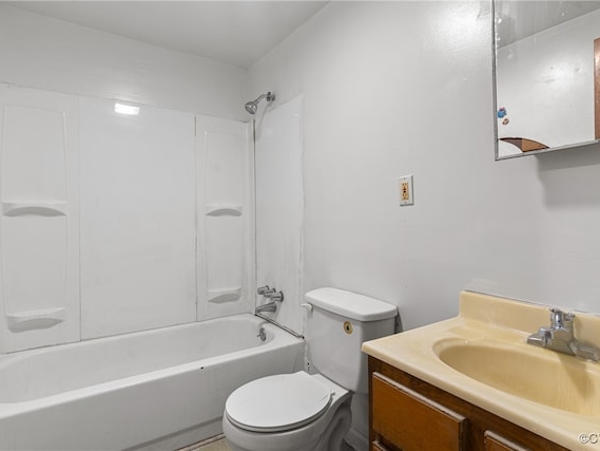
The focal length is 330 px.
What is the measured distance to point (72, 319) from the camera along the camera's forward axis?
2106 mm

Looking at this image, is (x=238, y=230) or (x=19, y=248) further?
(x=238, y=230)

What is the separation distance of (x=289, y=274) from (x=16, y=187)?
1.68 m

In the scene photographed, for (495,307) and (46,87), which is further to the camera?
(46,87)

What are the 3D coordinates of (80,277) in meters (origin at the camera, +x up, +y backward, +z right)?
(-0.33, -2.13, -1.38)

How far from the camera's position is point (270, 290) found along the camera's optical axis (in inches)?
95.3

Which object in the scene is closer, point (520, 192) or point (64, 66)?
point (520, 192)

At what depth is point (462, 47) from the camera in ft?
4.00

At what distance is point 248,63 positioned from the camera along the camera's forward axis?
267cm

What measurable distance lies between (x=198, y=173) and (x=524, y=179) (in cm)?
210

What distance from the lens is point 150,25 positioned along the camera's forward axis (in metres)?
2.13

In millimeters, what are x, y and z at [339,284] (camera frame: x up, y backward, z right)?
(-324, -1833, 215)

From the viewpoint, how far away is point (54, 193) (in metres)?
2.06

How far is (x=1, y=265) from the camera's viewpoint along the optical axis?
1928 mm

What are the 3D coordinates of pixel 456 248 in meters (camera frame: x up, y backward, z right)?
(-0.09, -1.26, 0.59)

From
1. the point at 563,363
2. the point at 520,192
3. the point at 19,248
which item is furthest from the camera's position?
the point at 19,248

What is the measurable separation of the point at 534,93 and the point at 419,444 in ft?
3.44

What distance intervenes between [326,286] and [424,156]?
3.02 ft

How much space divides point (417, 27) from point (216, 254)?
6.43 feet

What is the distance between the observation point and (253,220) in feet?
8.92

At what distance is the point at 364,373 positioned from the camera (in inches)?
55.9

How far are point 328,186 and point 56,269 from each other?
1.72m

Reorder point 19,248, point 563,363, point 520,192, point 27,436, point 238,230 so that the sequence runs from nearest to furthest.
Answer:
point 563,363 < point 520,192 < point 27,436 < point 19,248 < point 238,230
